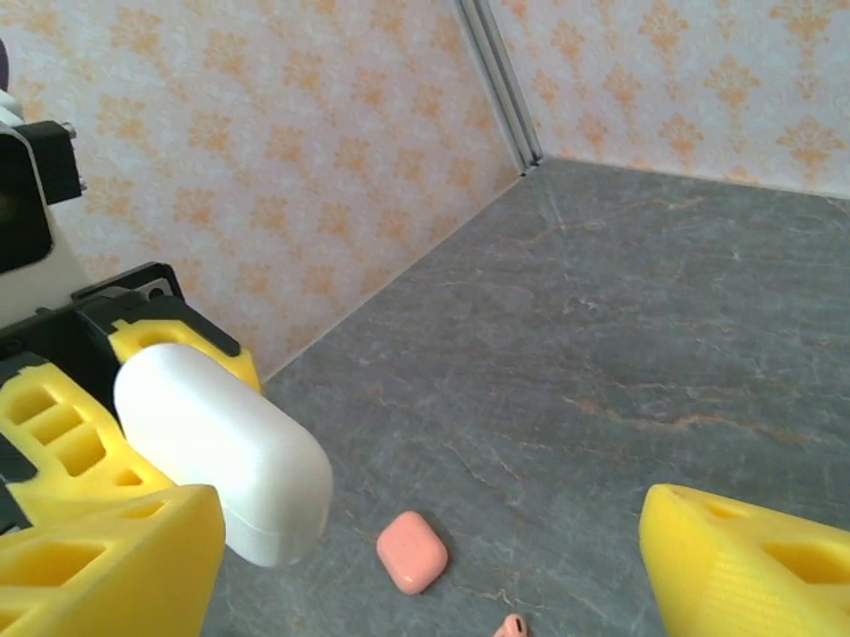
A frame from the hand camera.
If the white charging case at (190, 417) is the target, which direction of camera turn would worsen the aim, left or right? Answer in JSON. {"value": "right"}
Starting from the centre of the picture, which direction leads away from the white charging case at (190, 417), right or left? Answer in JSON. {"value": "right"}
